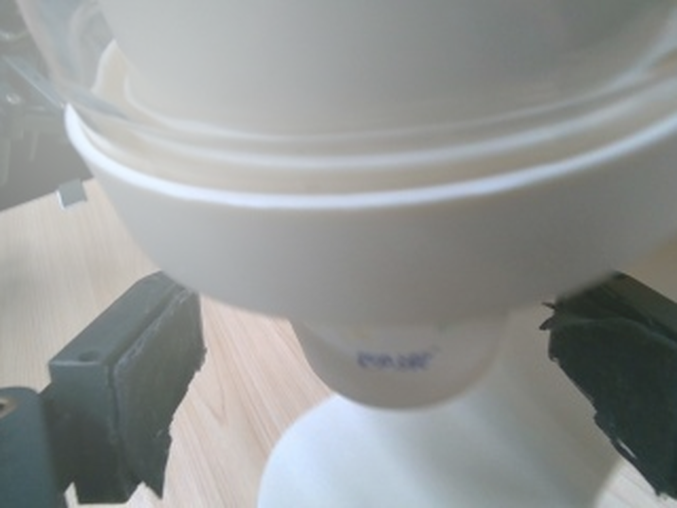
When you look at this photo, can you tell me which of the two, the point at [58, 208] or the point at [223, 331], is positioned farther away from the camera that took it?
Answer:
the point at [58, 208]
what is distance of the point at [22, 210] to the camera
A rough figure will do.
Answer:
410 millimeters
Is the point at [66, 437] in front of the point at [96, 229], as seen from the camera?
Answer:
yep
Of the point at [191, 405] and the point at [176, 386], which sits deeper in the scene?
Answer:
the point at [191, 405]
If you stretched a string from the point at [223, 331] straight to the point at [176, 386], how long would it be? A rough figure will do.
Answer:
200 millimeters
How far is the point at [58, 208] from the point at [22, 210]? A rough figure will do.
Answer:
35 millimeters
